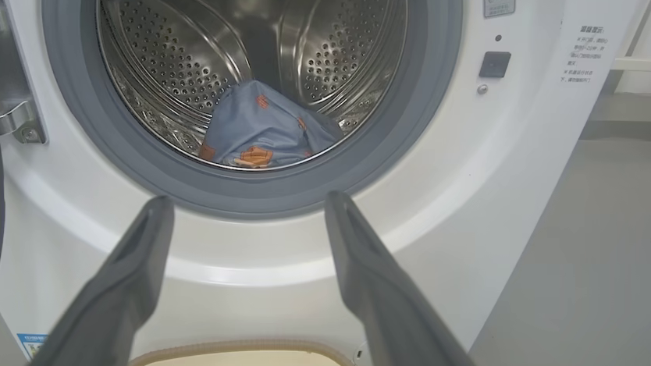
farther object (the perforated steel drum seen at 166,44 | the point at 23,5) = The perforated steel drum seen at 166,44
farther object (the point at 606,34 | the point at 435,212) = The point at 435,212
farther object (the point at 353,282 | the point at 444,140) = The point at 444,140
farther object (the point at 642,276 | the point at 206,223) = The point at 642,276
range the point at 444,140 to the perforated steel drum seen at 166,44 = 0.48 m
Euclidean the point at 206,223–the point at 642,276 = 0.86 m
